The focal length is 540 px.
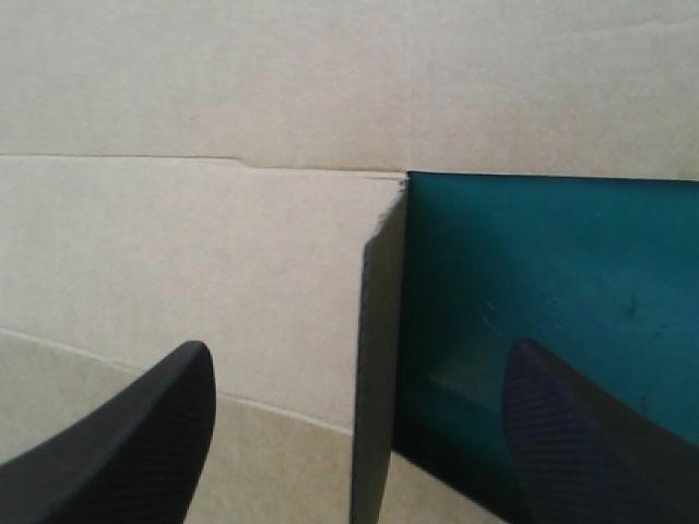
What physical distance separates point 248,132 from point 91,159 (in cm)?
11.1

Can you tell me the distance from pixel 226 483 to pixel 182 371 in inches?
8.78

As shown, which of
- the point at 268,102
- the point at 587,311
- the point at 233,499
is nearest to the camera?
the point at 587,311

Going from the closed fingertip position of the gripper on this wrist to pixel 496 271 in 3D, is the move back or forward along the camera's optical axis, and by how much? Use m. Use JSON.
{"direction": "forward", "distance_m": 0.067}

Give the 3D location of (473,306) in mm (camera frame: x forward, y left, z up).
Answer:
(196, -45, -25)

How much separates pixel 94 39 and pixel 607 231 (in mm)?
250

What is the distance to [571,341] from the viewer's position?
0.181m

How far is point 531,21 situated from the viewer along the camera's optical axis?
16.9cm

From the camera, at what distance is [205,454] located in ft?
0.384

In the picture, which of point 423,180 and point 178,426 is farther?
point 423,180

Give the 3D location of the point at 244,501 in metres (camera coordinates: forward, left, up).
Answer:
(0.291, 0.056, -0.142)

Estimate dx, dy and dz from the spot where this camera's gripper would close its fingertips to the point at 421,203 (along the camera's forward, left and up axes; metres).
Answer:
(0.076, -0.025, 0.044)

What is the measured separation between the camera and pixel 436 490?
0.229 meters

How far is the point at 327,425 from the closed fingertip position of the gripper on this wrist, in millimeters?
138

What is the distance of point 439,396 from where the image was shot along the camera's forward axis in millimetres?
211

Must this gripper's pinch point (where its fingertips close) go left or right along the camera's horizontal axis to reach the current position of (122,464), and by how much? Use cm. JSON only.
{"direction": "left", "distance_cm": 3.4}

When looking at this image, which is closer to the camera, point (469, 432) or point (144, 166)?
point (469, 432)

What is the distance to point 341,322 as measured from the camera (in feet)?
0.758

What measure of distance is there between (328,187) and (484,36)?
0.266ft

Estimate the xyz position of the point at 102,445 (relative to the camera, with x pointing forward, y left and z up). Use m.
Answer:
(0.078, 0.035, -0.030)

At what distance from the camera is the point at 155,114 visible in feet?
0.853

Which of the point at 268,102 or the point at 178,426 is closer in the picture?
the point at 178,426

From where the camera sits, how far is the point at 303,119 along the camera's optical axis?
0.219 meters

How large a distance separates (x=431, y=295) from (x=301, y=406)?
9.3 centimetres

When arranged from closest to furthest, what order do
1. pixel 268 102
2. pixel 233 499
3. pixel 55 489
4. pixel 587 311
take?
pixel 55 489
pixel 587 311
pixel 268 102
pixel 233 499

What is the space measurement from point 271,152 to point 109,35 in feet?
0.356

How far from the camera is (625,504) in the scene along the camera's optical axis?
0.072 metres
